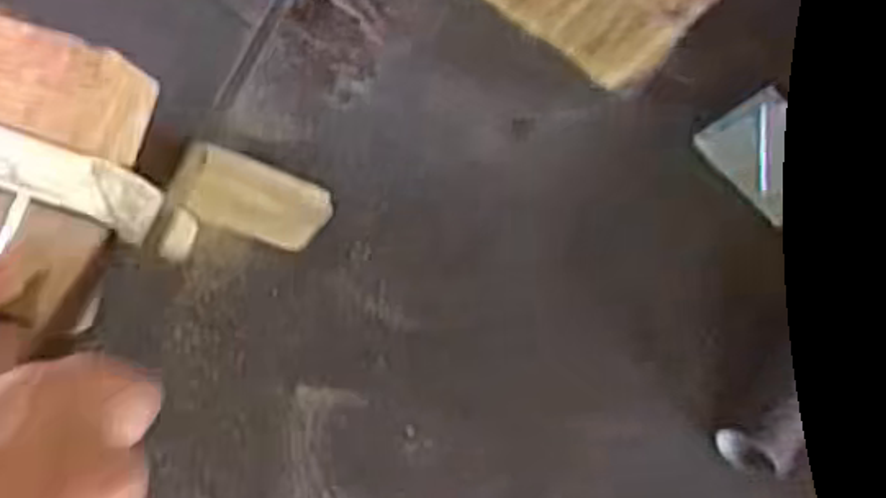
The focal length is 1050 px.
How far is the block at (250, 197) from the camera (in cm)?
35.8
